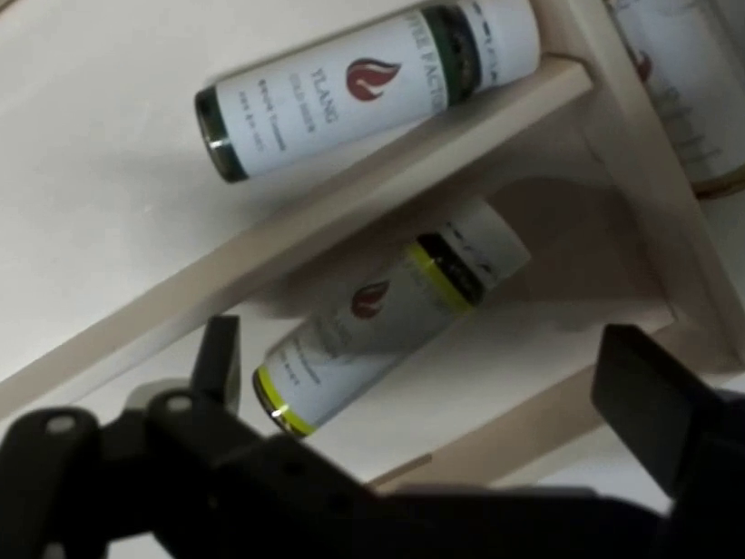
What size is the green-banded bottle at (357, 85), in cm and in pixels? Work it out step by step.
True size ≈ 7.7 cm
Endpoints: (205, 143), (534, 19)
Apparent size = √((534 - 205)² + (143 - 19)²) = 352 px
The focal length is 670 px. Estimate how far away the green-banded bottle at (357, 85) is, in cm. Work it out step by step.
Distance from the camera = focal length × true size / apparent size = 670 × 7.7 / 352 = 14.7 cm
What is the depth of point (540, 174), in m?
0.175
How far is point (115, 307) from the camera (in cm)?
18.7
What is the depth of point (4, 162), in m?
0.173
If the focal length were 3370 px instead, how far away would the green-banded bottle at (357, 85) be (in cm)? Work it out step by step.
Distance from the camera = focal length × true size / apparent size = 3370 × 7.7 / 352 = 73.7 cm
